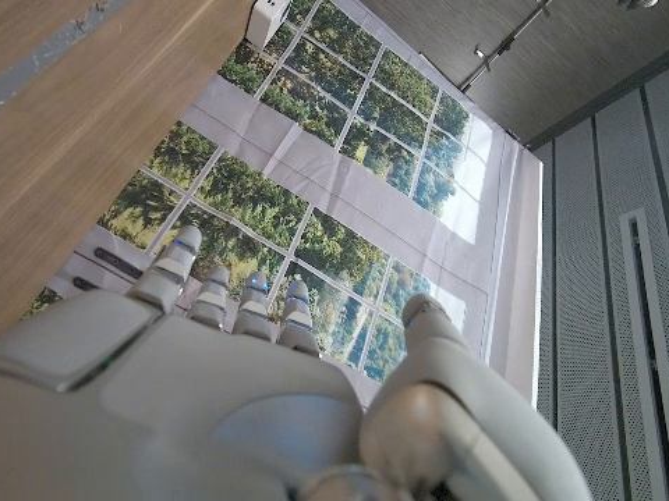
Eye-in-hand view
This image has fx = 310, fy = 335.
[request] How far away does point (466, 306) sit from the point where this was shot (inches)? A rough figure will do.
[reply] Close to 28 inches.
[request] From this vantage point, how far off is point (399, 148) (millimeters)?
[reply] That's 782 millimeters.
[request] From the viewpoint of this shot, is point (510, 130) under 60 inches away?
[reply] no
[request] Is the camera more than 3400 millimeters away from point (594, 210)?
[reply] no
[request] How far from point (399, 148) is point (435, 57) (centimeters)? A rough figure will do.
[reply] It comes to 142 centimeters.
